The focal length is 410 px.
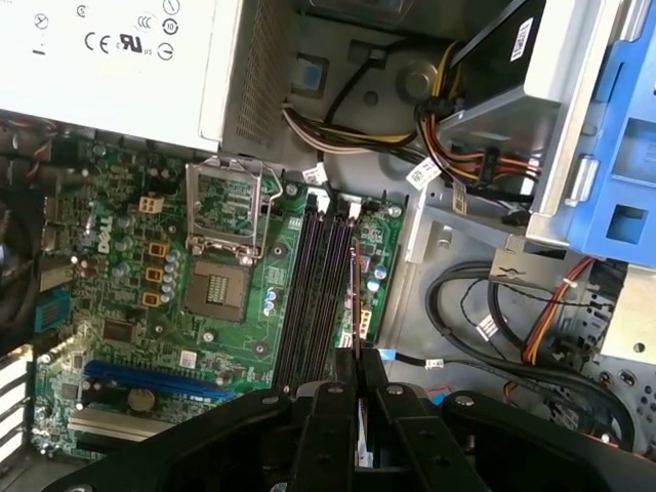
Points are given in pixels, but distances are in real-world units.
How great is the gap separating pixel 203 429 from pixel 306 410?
0.095ft

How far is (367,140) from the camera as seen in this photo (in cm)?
26.9

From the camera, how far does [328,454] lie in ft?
0.26

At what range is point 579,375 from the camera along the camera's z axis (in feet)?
0.85

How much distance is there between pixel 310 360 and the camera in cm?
29.4

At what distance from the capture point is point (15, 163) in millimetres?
230

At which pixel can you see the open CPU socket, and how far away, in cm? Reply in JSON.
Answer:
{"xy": [220, 288], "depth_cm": 28.7}

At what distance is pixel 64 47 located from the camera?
0.13 metres

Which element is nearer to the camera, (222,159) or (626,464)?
(626,464)

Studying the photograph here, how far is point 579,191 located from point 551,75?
0.04 metres

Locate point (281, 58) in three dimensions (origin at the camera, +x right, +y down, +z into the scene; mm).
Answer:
(-25, -102, 213)

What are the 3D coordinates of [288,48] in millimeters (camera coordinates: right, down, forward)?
(-23, -115, 230)

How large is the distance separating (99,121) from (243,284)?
169 millimetres

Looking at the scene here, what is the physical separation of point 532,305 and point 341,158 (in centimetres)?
17.8

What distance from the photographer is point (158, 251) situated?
10.90 inches

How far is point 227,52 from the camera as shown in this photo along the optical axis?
0.414 ft

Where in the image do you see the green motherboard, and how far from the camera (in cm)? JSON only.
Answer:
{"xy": [237, 339], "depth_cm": 29.5}

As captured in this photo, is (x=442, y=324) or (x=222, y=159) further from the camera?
(x=442, y=324)
